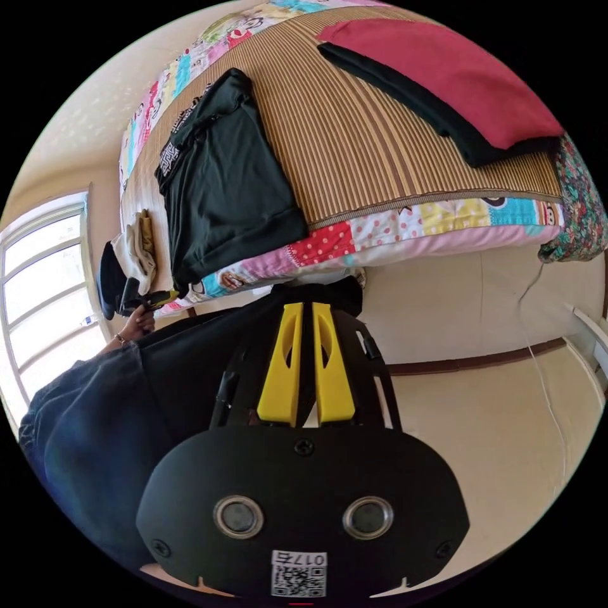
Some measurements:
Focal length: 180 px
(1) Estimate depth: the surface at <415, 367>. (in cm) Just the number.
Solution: 87.0
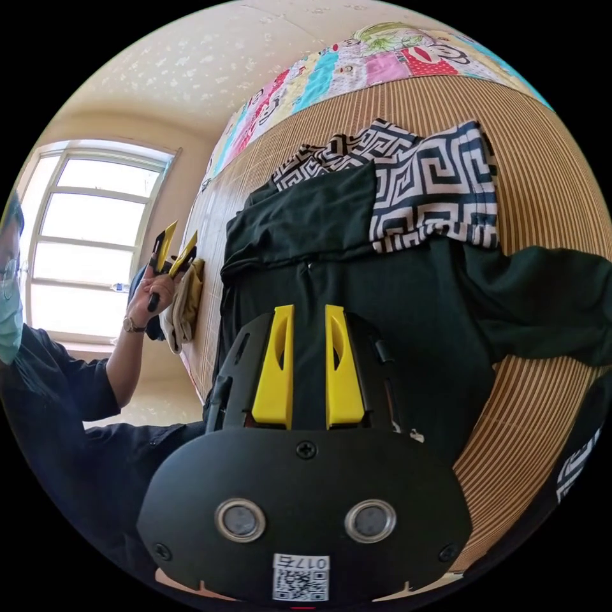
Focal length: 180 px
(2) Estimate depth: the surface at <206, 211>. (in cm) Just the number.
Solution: 63.0
